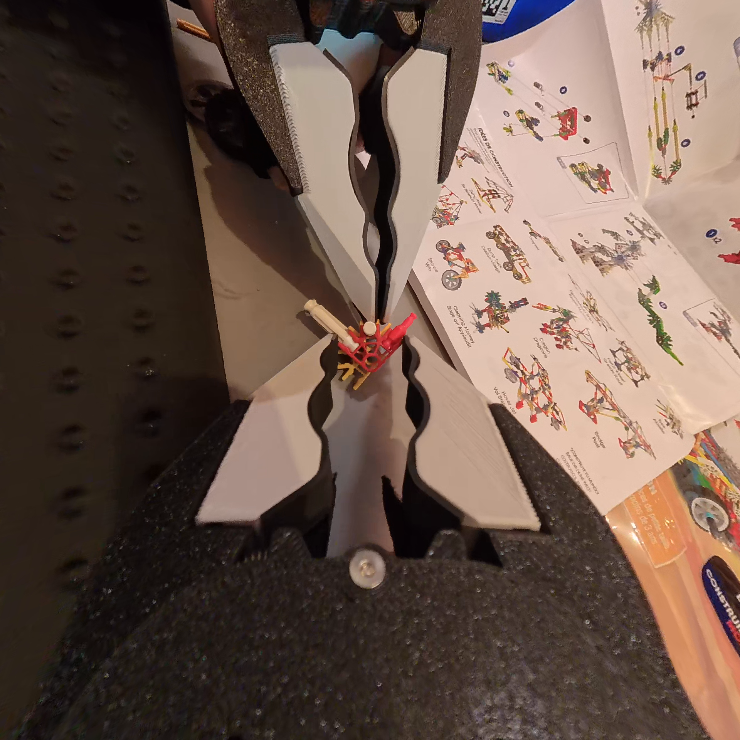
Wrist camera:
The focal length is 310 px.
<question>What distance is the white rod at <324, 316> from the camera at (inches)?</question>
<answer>6.0</answer>
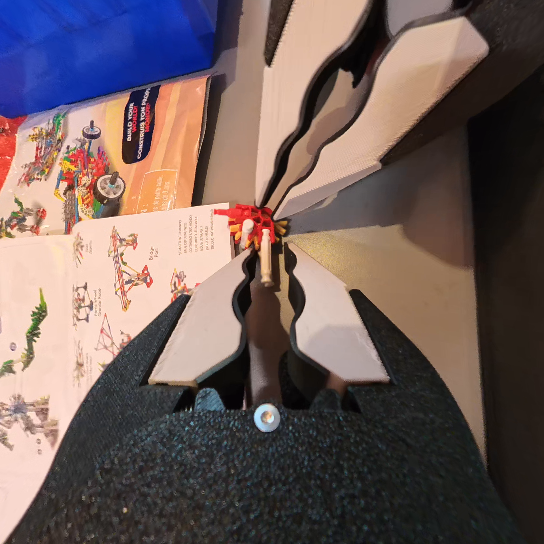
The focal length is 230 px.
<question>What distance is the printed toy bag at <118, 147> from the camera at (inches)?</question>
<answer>7.8</answer>
